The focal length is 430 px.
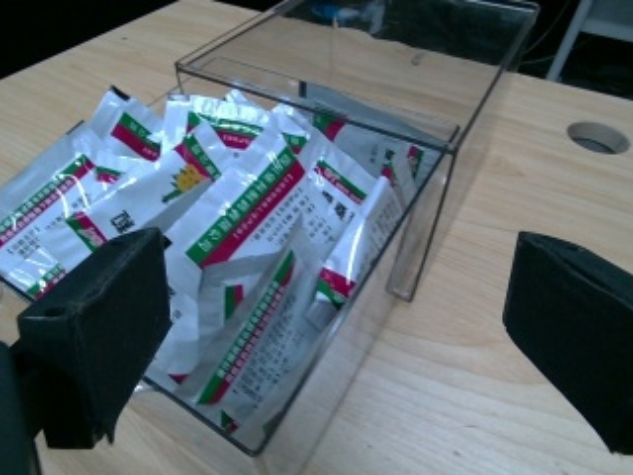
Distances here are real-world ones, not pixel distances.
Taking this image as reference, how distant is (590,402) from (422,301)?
18.6cm

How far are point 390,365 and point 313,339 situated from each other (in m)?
0.081

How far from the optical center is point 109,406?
0.068m

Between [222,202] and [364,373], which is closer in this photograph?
[222,202]

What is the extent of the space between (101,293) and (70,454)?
180mm

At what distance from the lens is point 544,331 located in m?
0.085

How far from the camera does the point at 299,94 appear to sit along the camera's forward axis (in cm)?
22.6

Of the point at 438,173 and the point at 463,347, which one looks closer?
the point at 438,173

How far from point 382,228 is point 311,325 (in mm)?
50

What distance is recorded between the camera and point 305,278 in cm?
16.3

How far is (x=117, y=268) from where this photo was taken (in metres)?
0.073

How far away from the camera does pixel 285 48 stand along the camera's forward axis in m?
0.311

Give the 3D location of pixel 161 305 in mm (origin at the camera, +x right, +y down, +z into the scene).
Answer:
(-33, 14, 90)

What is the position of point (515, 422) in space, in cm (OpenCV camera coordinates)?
(9.7, 9.0, 21.3)

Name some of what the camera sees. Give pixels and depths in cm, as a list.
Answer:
- box [436, 198]: 19.4 cm

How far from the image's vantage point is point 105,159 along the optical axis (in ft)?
0.604

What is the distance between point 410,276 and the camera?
0.240m

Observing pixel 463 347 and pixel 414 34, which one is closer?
pixel 463 347
